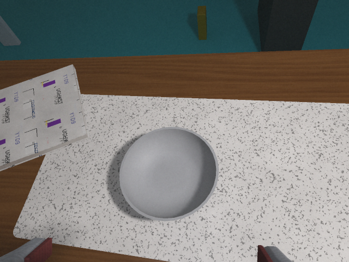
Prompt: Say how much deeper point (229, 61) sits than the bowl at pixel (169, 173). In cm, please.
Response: 9.1 cm

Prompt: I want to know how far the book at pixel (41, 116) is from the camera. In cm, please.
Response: 41.4 cm

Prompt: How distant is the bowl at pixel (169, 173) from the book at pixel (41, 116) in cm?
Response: 22.6 cm

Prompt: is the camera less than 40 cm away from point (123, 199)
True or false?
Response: True

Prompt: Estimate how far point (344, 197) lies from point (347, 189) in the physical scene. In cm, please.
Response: 1.0 cm

